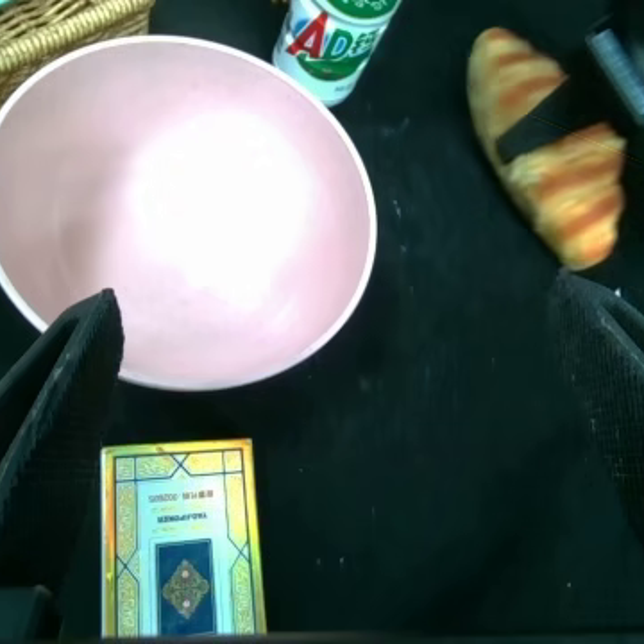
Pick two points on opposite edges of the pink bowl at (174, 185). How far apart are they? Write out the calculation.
Physical span ≈ 14.7 cm
Edge pixels: (2, 107), (350, 313)
Apparent span = √((350 - 2)² + (313 - 107)²) = 404 px
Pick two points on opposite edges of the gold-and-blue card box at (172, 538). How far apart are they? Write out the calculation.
Physical span ≈ 6.0 cm
Edge pixels: (102, 540), (257, 537)
Apparent span = √((257 - 102)² + (540 - 537)²) = 155 px
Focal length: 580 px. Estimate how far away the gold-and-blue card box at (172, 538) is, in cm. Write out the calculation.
Distance = focal length · physical span / apparent span = 580 · 6.0 / 155 = 22.5 cm
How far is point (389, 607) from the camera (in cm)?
25.0
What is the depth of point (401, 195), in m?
0.333
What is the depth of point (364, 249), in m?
0.234
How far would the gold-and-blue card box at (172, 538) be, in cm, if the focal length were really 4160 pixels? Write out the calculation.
Distance = focal length · physical span / apparent span = 4160 · 6.0 / 155 = 161.0 cm
